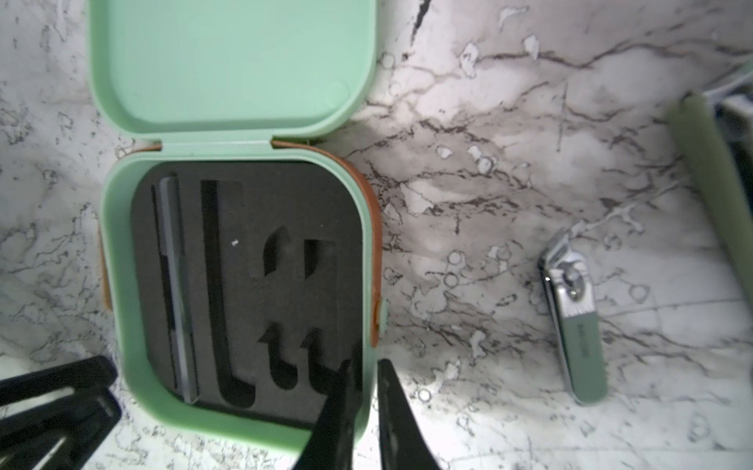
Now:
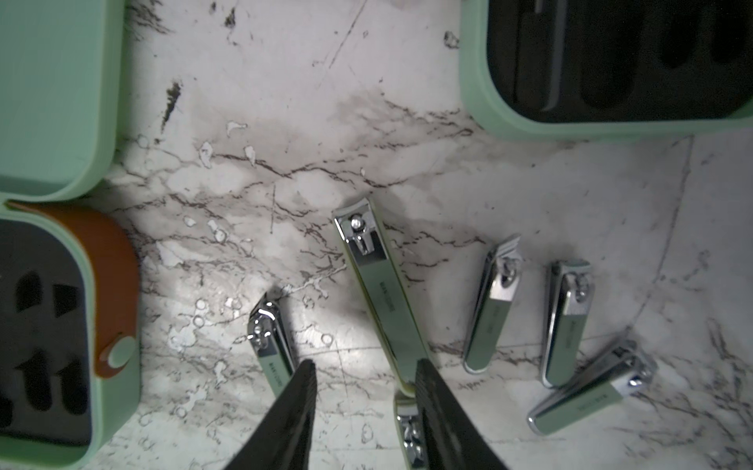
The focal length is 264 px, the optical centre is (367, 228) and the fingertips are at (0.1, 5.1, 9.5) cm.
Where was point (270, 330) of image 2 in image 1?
[584, 280]
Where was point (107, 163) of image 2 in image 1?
[368, 83]
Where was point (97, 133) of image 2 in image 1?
[373, 41]
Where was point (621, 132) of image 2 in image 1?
out of view
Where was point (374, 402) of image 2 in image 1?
[714, 381]
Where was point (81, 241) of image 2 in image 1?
[358, 181]
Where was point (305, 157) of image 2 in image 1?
[615, 34]
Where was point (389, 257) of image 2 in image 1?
out of view
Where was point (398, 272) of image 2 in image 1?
out of view
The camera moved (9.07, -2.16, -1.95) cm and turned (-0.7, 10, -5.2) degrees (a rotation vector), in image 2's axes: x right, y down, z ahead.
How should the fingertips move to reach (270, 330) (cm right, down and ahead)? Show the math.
Match in image 1: (584, 280)
Lens distortion: small
With the camera's turn undone = (584, 280) rotated by (0.7, -10, 5.2) degrees = (511, 286)
Shift in x = 511 - 270 = 241 px
Pixels from centre = 511 - 367 = 144 px
Depth = (focal length · move right - pixels from centre · move ahead) / shift = (264 · 9.07 - 144 · (-1.95)) / 241 = (2394.48 - (-280.8)) / 241 = 2675.28 / 241 = 11.1 cm
Right of the camera ≈ -4.1 cm
Down from the camera ≈ 4.0 cm
From the fingertips = (right, down, depth) - fingertips = (-4.1, 4.0, 11.1) - (0.1, 5.1, 9.5) = (-4.2, -1.1, 1.6) cm
Between the fingers? no
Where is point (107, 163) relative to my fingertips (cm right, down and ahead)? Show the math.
Match in image 1: (368, 83)
Lens distortion: small
With the camera's turn undone = (368, 83) rotated by (0.7, -10, 5.2) degrees = (335, 76)
Shift in x = 335 - 107 = 228 px
Pixels from centre = 335 - 367 = -32 px
Depth = (focal length · move right - pixels from centre · move ahead) / shift = (264 · 9.07 - (-32) · (-1.95)) / 228 = (2394.48 - 62.4) / 228 = 2332.08 / 228 = 10.2 cm
Right of the camera ≈ -10.1 cm
Down from the camera ≈ -2.3 cm
From the fingertips = (right, down, depth) - fingertips = (-10.1, -2.3, 10.2) - (0.1, 5.1, 9.5) = (-10.2, -7.4, 0.7) cm
Between the fingers? no
